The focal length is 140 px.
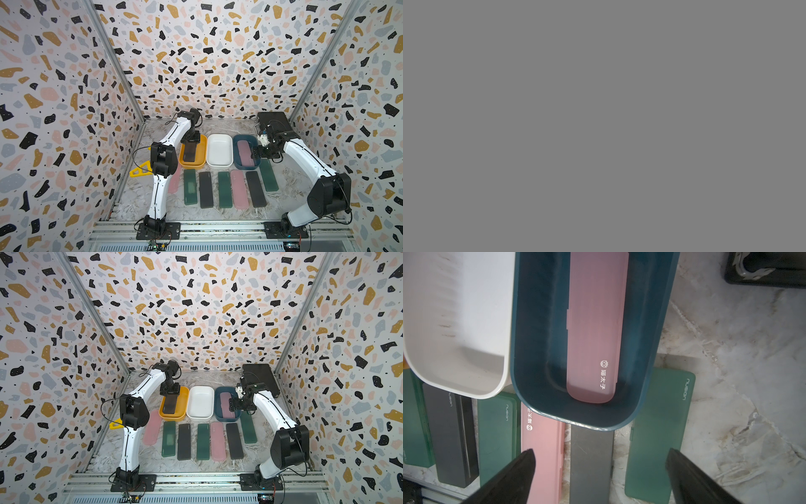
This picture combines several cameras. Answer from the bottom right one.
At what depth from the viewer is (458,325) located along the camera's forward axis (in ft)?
0.79

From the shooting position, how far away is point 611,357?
0.628 ft

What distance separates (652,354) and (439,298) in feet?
1.04

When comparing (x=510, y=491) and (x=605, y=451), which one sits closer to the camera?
(x=510, y=491)

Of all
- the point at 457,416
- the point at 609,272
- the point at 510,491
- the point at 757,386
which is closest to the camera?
the point at 510,491

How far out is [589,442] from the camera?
8.78 inches

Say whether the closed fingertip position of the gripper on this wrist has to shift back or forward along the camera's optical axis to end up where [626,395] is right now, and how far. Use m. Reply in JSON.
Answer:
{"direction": "forward", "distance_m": 0.113}

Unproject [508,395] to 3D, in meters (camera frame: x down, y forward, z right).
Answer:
(0.028, 0.239, -0.158)

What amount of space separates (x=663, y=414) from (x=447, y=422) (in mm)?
375

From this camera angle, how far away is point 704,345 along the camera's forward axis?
19.8cm

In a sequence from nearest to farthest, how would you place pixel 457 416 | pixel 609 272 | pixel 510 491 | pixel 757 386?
pixel 510 491 → pixel 609 272 → pixel 757 386 → pixel 457 416

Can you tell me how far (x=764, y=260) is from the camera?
0.13m

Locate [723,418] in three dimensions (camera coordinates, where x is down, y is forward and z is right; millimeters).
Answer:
(56, 211, 182)

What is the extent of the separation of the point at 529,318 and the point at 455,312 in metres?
0.17

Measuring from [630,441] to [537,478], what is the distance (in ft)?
0.60

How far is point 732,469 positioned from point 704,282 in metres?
0.26

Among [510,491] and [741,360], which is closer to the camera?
[510,491]

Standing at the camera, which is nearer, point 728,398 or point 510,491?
point 510,491

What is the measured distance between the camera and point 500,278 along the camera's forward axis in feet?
0.73

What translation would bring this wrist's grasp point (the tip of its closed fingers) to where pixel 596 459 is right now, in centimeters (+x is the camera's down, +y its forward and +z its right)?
(7.2, 13.2, -0.9)

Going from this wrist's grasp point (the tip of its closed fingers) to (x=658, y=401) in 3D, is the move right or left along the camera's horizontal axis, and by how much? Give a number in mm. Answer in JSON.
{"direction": "right", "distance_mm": 79}

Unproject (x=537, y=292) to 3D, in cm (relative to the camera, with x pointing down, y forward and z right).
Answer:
(-10.3, 18.4, -8.3)

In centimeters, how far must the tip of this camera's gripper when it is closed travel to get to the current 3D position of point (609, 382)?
11.2

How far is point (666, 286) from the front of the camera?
0.13 m

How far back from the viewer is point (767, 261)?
129mm

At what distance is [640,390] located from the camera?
0.16 m

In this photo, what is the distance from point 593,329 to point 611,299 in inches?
1.65
